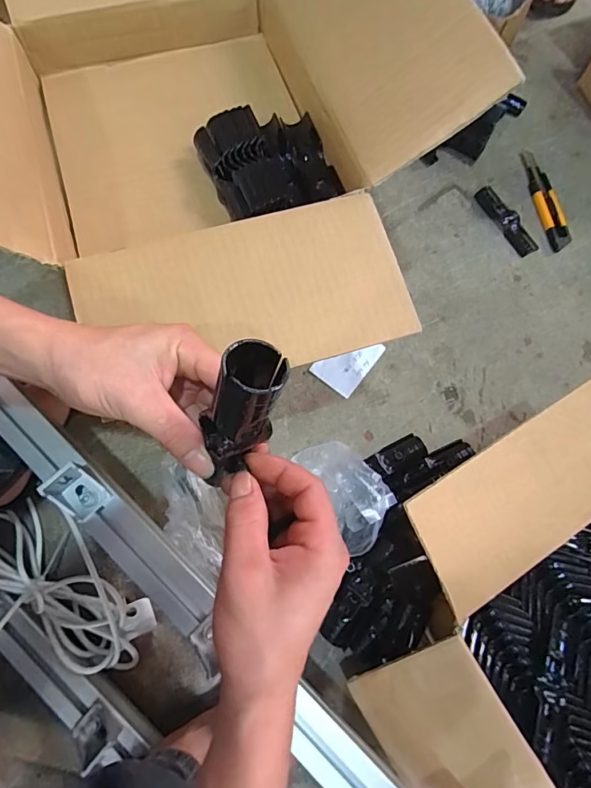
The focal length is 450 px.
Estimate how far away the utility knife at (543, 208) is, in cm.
71.3
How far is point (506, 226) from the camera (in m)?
0.695
